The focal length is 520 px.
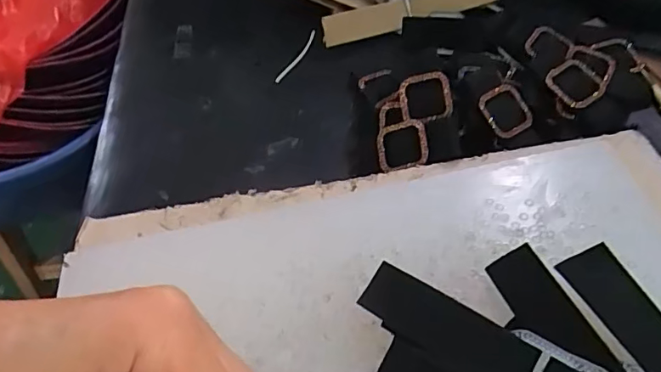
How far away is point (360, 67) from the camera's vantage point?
36.0cm

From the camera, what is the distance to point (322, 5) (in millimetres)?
399

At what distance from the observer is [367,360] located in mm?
190

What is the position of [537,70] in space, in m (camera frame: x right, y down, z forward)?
(0.122, -0.068, 0.307)

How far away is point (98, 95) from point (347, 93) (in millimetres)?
261

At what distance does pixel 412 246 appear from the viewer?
0.217 meters

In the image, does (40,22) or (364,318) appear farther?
(40,22)

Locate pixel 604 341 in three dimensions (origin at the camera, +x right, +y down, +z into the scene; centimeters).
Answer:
(9.3, 5.3, 17.7)

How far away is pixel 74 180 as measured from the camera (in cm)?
42.7

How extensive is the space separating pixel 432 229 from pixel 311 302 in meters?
0.060

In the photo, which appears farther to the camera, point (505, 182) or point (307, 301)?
point (505, 182)

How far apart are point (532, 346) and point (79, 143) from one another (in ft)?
1.236

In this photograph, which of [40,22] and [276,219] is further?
[40,22]

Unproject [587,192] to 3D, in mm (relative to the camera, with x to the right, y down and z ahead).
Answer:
(113, 3, 228)

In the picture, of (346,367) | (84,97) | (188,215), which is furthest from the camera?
(84,97)

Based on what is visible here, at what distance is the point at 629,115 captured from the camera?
0.311 meters

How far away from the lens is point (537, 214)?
22.4 cm

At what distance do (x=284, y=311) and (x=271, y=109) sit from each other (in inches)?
6.89

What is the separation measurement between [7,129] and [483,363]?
0.493 metres

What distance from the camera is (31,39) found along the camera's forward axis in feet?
1.477

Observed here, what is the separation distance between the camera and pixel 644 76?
1.059 ft

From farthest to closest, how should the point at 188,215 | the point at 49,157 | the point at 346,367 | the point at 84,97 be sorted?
the point at 84,97, the point at 49,157, the point at 188,215, the point at 346,367

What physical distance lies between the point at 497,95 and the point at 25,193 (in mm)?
374
